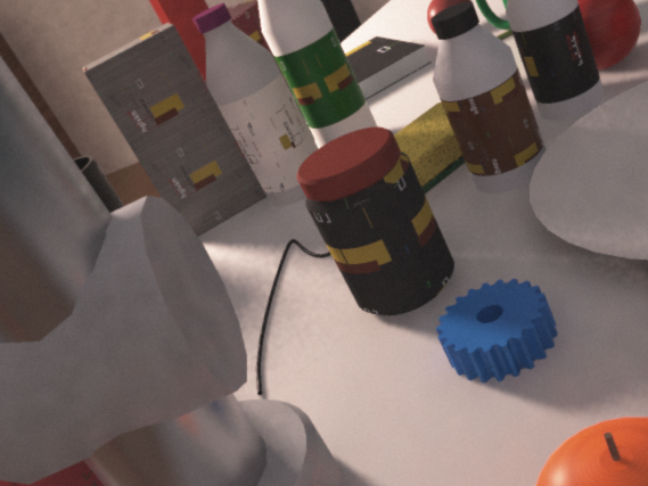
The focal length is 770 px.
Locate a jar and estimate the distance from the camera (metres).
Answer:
(376, 221), 0.437 metres

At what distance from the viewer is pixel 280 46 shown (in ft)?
2.251

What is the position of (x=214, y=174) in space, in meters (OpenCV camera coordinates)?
(-0.102, -0.064, 0.725)

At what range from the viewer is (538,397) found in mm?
362

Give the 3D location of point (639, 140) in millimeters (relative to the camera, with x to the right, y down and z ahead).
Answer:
(213, -69, 513)

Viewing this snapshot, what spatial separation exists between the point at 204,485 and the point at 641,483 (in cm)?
17.9

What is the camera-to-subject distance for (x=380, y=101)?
2.761 ft

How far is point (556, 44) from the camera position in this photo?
574 mm

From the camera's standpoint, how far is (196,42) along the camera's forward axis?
2.161 metres

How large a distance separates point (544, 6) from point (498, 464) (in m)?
0.362

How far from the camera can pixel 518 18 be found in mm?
575

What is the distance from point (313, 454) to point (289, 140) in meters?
0.381

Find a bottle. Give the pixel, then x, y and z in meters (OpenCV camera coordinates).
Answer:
(550, 35), at (0.169, -0.155, 0.571)

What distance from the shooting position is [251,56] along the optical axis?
0.654 metres

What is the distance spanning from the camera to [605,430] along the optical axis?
0.805 feet
